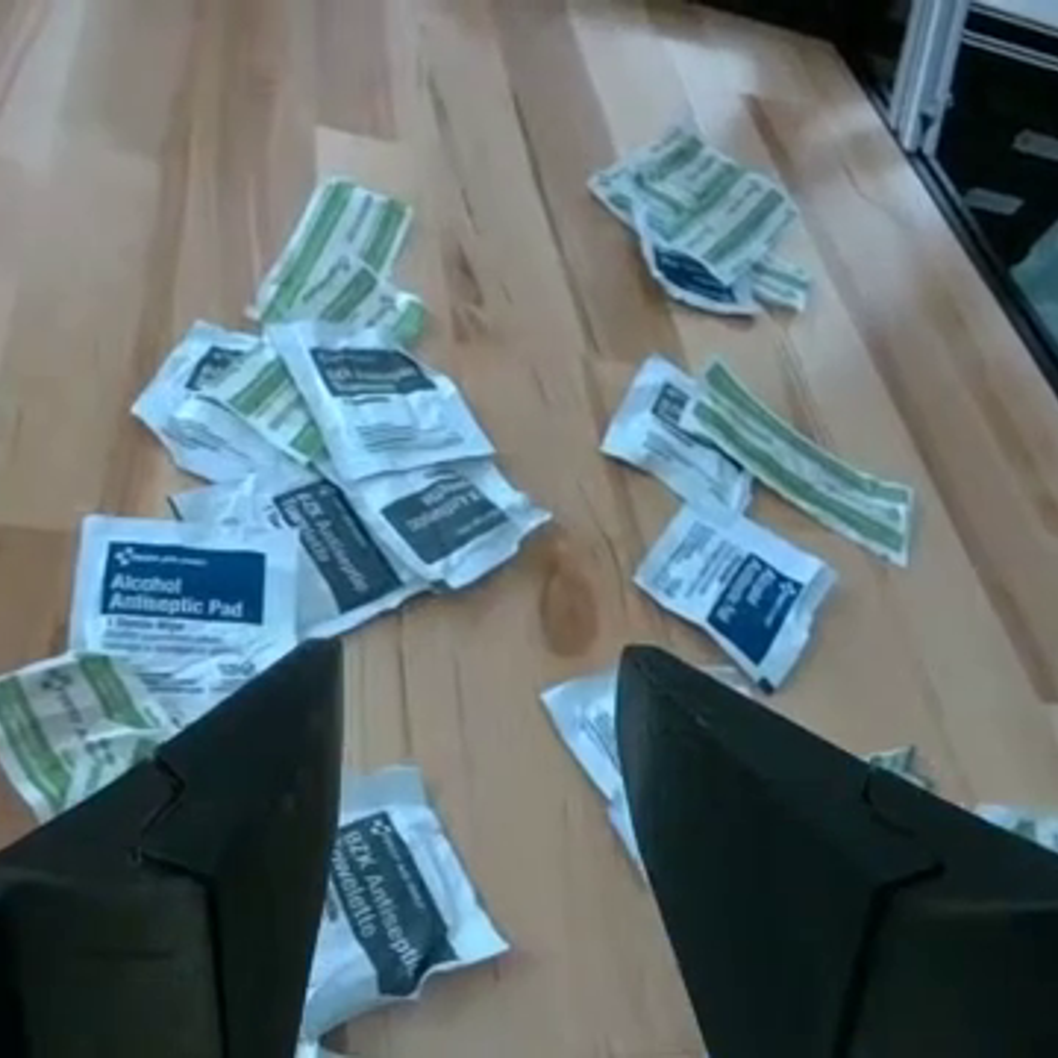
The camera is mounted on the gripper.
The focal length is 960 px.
Input: Putting the pale green-striped strip packet located at (847, 498) and the blue label located at (168, 583) in a lunchbox without changing their sideways order in the image, on which side does the blue label located at (168, 583) end up: left or right?
Output: left
Input: Which way would a fan aimed from the blue label located at (168, 583) at the white pad packet located at (736, 583) push the air, right or left as seen by the camera?
Output: right
Input: To set a sponge in the same half of the image as the white pad packet located at (736, 583), should the robot put it in the left or right half?
Output: right
Input: Scanning this image right to left, as in Arabic, would you reach the pale green-striped strip packet located at (847, 498) before or after the centre?
Output: before
